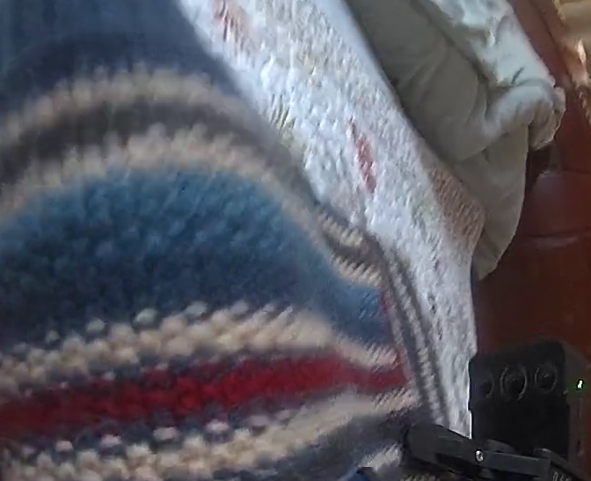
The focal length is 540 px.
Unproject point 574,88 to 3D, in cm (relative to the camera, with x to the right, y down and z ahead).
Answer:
(91.1, -51.2, 153.1)

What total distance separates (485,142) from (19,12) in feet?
3.660

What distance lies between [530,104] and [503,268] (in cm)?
44.8

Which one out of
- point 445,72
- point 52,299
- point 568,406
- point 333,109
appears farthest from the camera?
point 445,72

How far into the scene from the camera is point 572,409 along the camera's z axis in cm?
28.0

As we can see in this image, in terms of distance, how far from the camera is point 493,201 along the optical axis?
47.80 inches

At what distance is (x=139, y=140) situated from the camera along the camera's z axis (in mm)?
98

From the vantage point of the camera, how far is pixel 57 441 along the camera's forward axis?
8.2 cm

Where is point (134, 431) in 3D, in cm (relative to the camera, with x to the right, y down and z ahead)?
(-2.6, 3.1, 8.3)

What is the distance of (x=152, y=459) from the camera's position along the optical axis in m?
0.082

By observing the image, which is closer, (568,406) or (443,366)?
(568,406)

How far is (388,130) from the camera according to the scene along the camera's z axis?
2.749 feet

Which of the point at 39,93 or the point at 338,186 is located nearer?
the point at 39,93

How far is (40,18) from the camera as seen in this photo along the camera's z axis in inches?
4.06

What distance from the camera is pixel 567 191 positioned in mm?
1417

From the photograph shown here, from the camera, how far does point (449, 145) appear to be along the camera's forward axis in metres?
1.088

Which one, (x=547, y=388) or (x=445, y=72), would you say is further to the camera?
(x=445, y=72)

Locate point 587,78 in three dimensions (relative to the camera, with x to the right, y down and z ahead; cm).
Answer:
(96.9, -55.5, 153.5)

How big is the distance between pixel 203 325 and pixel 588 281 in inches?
58.17

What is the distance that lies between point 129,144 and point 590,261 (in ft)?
4.934

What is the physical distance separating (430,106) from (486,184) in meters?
0.254

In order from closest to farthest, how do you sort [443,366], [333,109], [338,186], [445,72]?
[338,186], [333,109], [443,366], [445,72]
